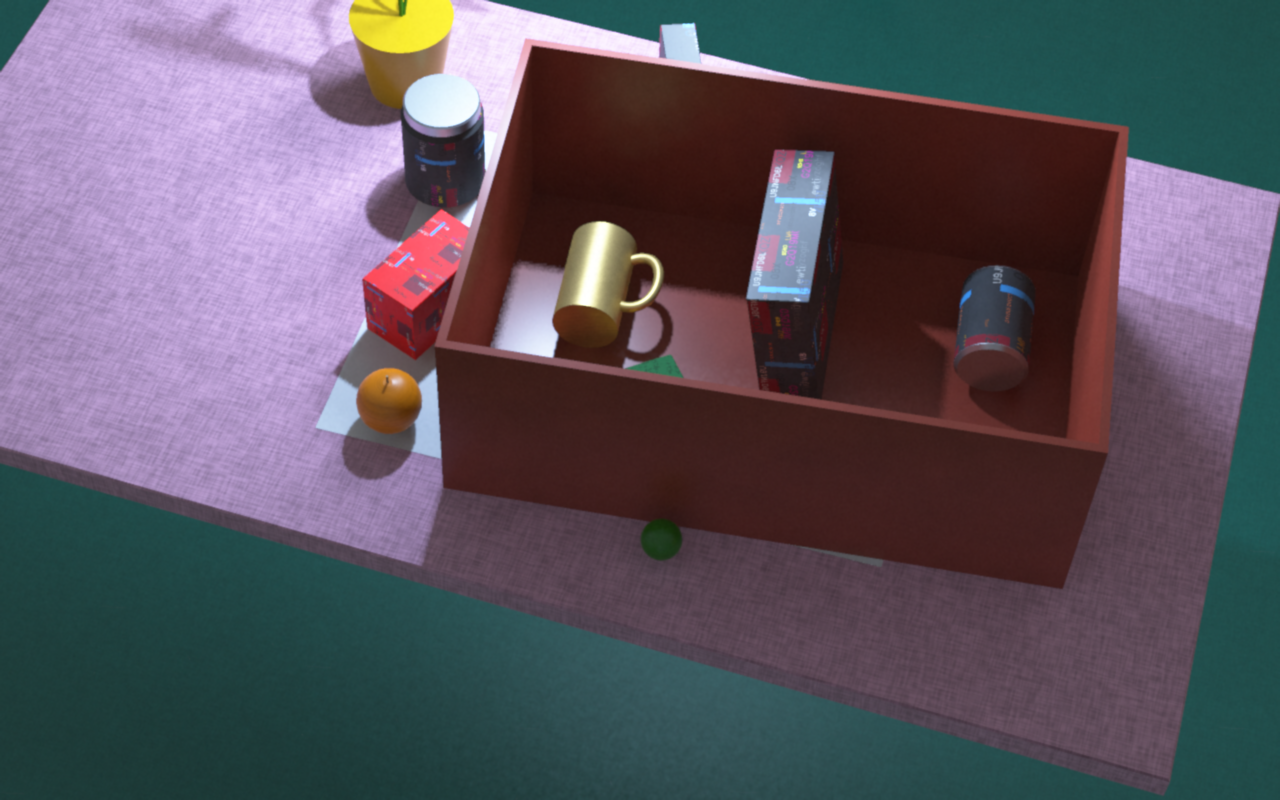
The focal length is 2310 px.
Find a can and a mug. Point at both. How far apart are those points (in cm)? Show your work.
Can: at (995, 328), depth ≈ 227.5 cm
Mug: at (600, 285), depth ≈ 230.2 cm
Offset in the image plane ≈ 39.2 cm
Depth offset = 230.2 - 227.5 = 2.7 cm
Straight-line distance = √(offset in the image plane² + depth offset²) = √(39.2² + 2.7²) = 39.3 cm
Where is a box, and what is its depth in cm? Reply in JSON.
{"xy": [796, 274], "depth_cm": 218.4}
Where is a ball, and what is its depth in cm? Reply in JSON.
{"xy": [661, 539], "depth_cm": 215.9}
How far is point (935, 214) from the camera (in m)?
2.381
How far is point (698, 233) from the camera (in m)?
2.435
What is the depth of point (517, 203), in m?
2.364
